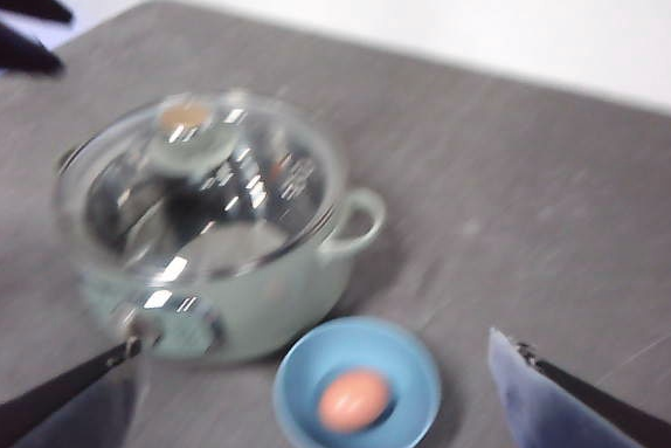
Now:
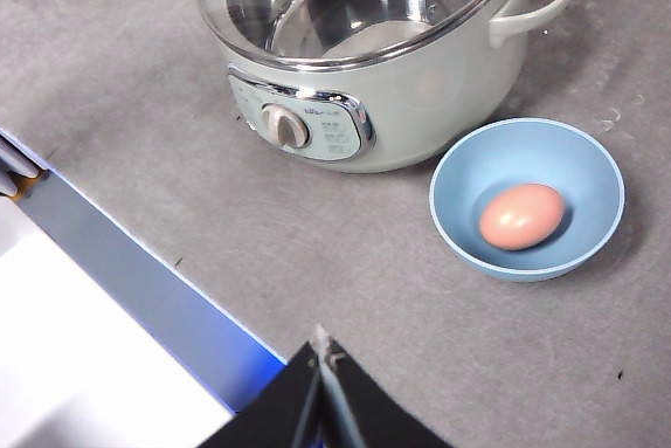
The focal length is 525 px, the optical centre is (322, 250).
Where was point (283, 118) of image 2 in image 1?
[133, 322]
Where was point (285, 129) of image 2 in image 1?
[136, 330]
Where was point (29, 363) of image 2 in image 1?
out of view
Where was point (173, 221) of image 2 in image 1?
hidden
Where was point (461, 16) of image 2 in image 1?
[295, 244]
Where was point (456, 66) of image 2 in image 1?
[294, 278]
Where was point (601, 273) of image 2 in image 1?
out of view
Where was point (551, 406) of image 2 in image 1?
out of view
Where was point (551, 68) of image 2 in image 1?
[375, 271]
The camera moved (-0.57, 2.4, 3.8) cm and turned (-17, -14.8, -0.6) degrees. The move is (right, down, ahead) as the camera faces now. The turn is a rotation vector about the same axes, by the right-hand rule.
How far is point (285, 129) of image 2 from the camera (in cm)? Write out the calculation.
In image 1: (136, 330)
Lens distortion: small
Corrected for the turn = (136, 330) rotated by (17, 14.8, 0.6) degrees = (280, 171)
Parallax in y = 171 - 129 = 42 px
Pixels from centre = 171 - 250 = -79 px
Depth = (focal length * move down - pixels from centre * move ahead) / parallax = (525 * 2.4 - (-79) * 3.8) / 42 = (1260 - (-300.2)) / 42 = 1560.2 / 42 = 37.1 cm
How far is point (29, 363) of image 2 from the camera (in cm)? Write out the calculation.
In image 1: out of view, so can't triangulate
Estimated depth ≈ 45.3 cm
